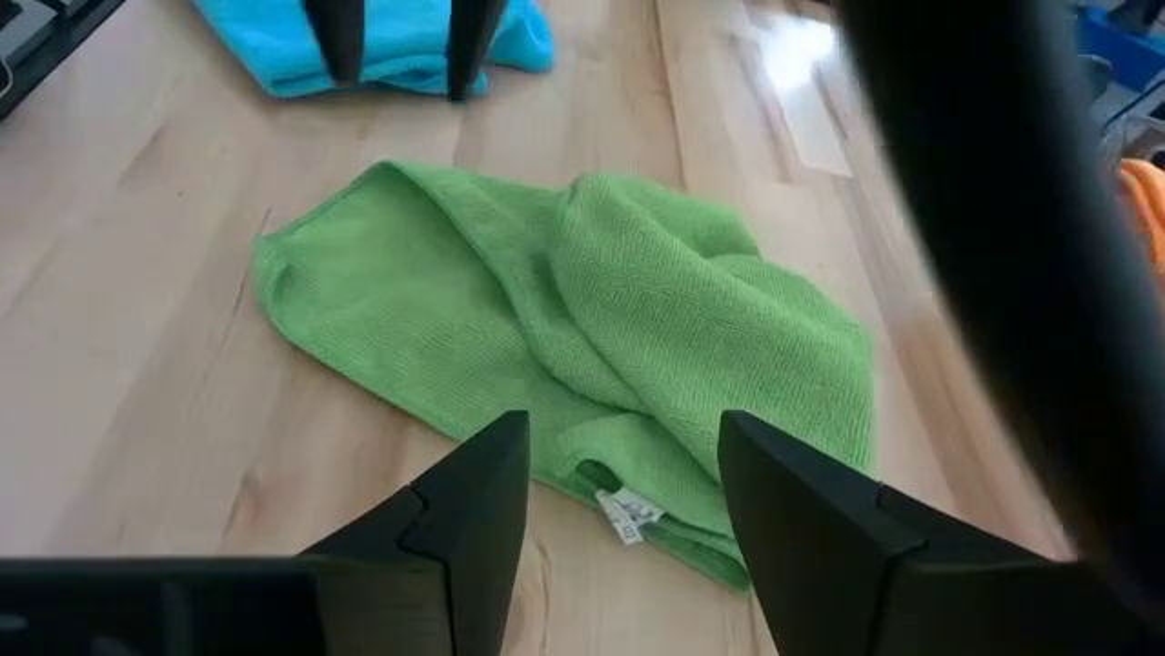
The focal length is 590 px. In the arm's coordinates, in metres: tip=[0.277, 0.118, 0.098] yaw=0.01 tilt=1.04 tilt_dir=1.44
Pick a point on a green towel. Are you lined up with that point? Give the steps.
Green towel: pixel (583, 345)
Going straight down, the gripper lands at: (525, 599)
Offset right in the picture ≈ 0.015 m
Offset up in the picture ≈ 0.094 m
Picture right, in the arm's axes = (cos(yaw), sin(yaw)) = (cos(0.01), sin(0.01)) = (1.000, 0.010)
Picture up, in the arm's axes = (-sin(yaw), cos(yaw)) = (-0.010, 1.000)
Move = offset right × picture right + offset up × picture up = 0.015 × (1.000, 0.010) + 0.094 × (-0.010, 1.000) = (0.014, 0.094) m
New position = tip + move = (0.277, 0.118) + (0.014, 0.094) = (0.291, 0.212) m
Length of the move = √(0.014² + 0.094²) = 0.095 m
Lined up (within 0.02 m)? 0.095 ≥ 0.02, so no
